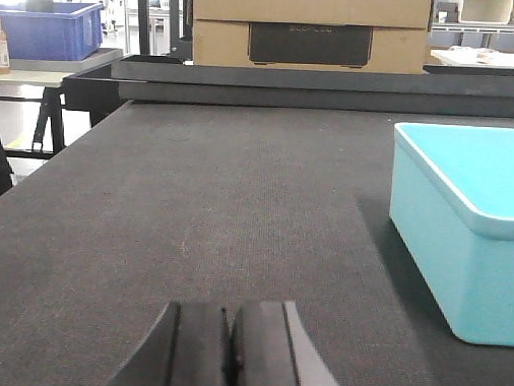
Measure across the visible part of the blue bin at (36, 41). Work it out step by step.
Real size: about 13.9 cm
Opposite edges: (36, 12), (36, 59)
Size in pixels = 59 - 12 = 47 px
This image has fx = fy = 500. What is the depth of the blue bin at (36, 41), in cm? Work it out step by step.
Depth = focal length * real size / size in pixels = 500 * 13.9 / 47 = 147.9 cm
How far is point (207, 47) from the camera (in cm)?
101.5
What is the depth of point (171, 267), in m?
0.436
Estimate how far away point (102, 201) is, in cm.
57.0
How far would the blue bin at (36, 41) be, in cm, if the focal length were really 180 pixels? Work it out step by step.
Depth = focal length * real size / size in pixels = 180 * 13.9 / 47 = 53.2 cm
